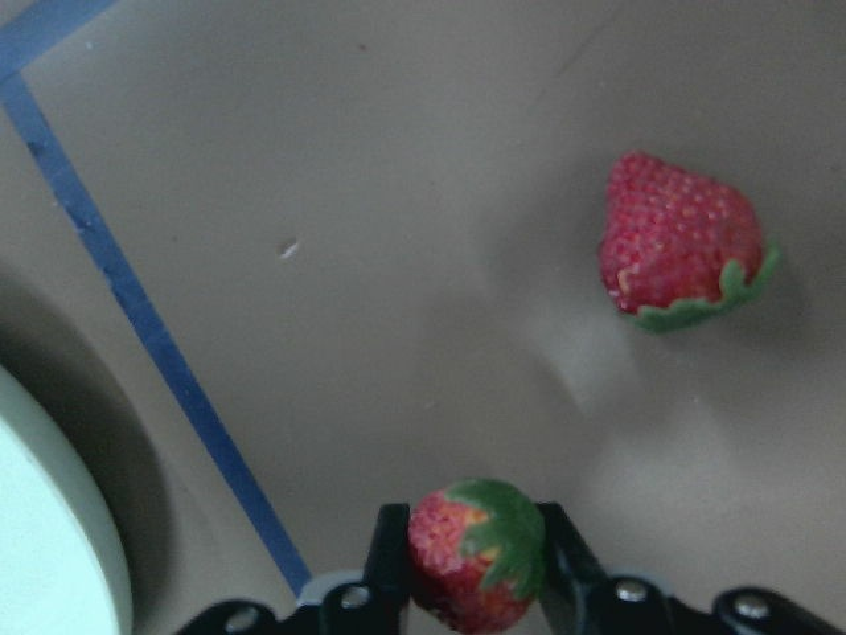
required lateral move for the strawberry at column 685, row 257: Right.
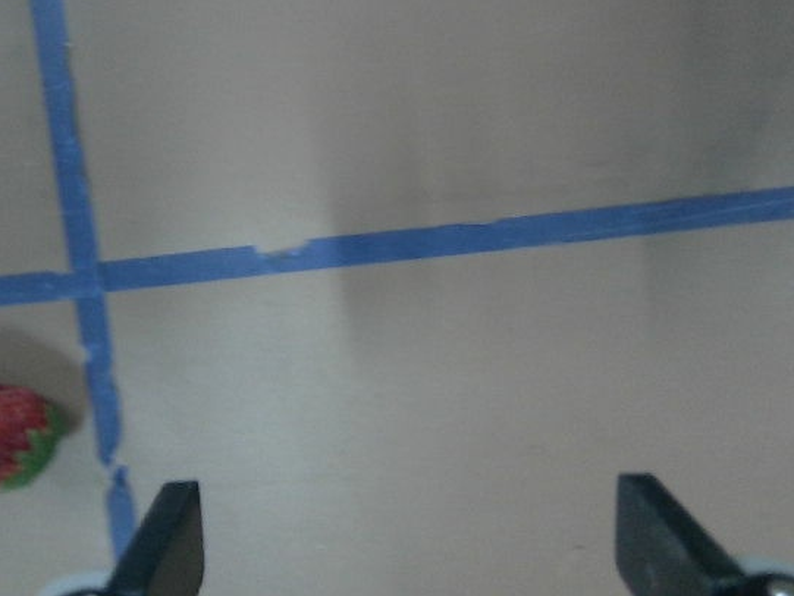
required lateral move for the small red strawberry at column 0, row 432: Left.
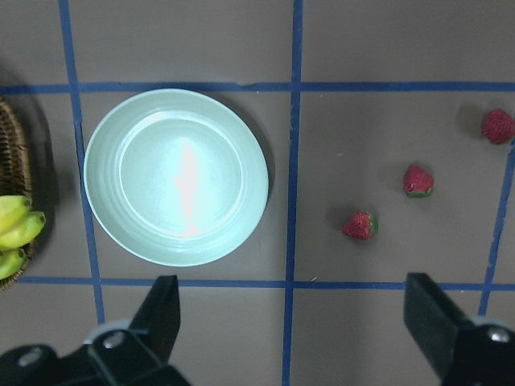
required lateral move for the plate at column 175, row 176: Left.
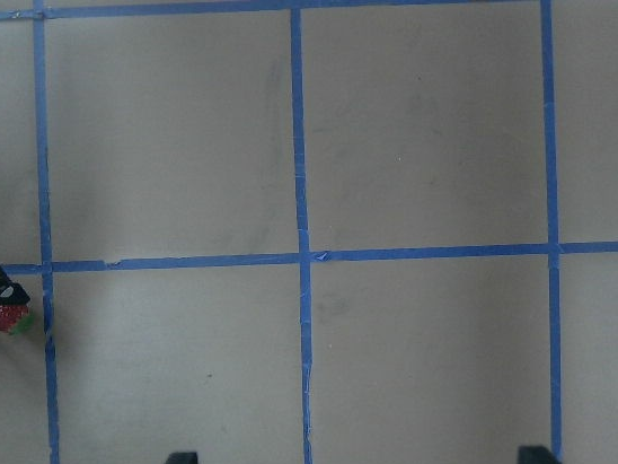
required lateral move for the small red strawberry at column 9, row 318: Left.
